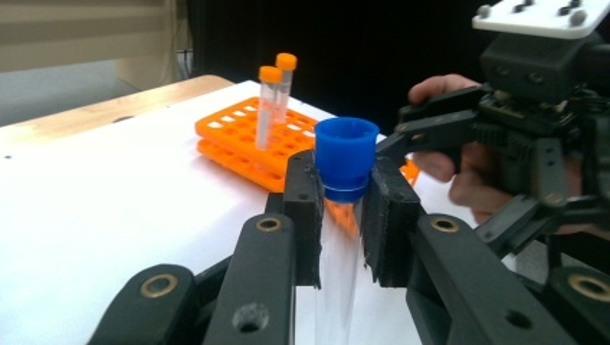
- Whats the length of the cap
Tell me briefly.
- About 0.029m.
- gripper aperture needed for the cap? Tell me briefly.
- Best guess: 0.019m.
